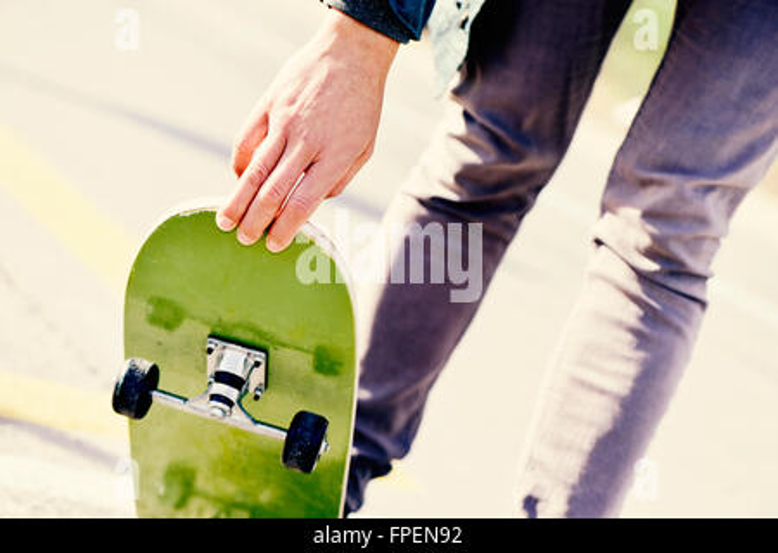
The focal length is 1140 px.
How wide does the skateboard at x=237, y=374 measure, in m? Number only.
0.215

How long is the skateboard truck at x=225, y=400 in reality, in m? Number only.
0.180

